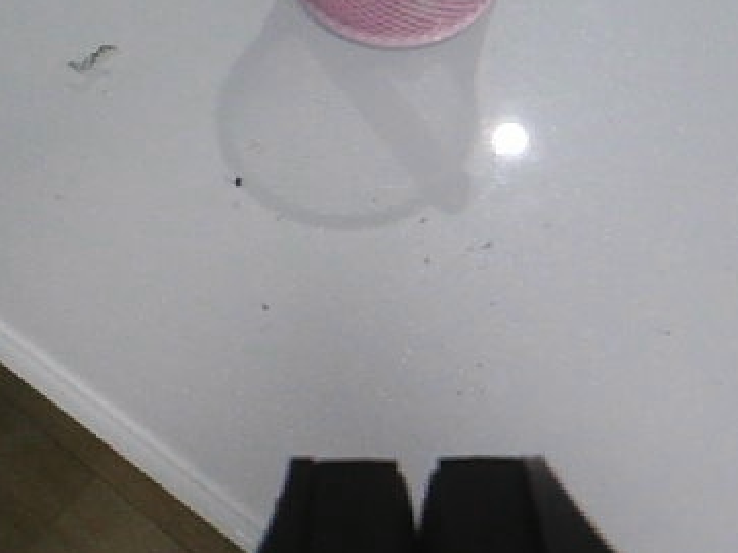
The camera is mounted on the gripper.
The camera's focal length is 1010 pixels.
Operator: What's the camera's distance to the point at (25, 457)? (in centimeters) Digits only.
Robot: 110.0
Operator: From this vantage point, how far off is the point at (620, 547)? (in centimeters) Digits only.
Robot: 29.5
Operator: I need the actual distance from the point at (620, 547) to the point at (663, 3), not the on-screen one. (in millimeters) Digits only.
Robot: 206
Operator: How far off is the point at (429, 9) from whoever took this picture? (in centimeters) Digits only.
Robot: 35.6
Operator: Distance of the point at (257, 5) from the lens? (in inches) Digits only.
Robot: 15.0
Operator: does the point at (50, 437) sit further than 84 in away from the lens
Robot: No.
